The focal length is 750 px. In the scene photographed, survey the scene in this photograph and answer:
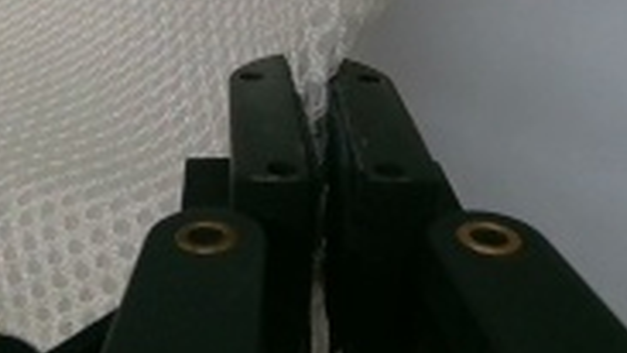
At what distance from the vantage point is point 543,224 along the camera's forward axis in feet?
0.446

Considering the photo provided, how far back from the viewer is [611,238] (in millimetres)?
133

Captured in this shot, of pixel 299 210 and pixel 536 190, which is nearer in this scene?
pixel 299 210

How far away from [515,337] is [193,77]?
0.106 meters

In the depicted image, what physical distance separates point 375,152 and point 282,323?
2.2cm

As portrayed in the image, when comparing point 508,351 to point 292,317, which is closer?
point 508,351

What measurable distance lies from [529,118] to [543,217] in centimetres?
2.0

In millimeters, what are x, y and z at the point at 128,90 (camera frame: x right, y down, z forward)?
(-40, -18, 156)

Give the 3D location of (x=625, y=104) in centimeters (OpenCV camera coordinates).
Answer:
(5.7, -1.4, 14.3)

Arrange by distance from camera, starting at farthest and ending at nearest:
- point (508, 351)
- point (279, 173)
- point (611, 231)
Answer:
1. point (611, 231)
2. point (279, 173)
3. point (508, 351)

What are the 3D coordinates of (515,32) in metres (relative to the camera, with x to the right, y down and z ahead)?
(0.040, -0.029, 0.152)

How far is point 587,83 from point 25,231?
107 millimetres

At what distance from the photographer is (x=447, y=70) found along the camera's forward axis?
151 millimetres

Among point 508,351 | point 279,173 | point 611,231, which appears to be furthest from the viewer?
point 611,231

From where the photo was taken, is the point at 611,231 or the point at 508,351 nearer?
the point at 508,351

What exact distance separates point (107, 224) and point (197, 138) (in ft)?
0.086

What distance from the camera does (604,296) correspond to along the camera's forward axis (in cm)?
13.0

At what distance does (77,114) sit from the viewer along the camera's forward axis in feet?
0.508

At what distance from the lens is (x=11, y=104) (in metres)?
0.158

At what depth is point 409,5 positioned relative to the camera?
0.521 feet

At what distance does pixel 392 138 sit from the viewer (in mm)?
84

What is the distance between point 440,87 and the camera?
150 millimetres
